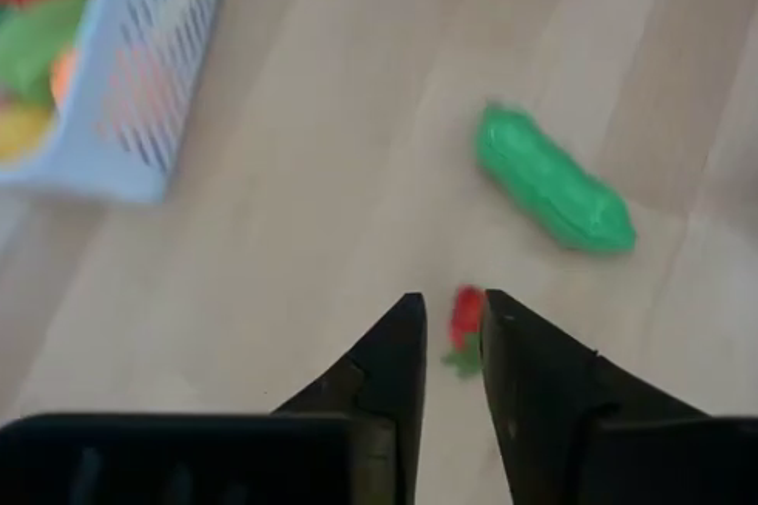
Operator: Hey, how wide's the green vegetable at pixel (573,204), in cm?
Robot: Just about 2.9 cm.
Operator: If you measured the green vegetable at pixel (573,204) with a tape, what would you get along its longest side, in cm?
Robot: My estimate is 8.5 cm.
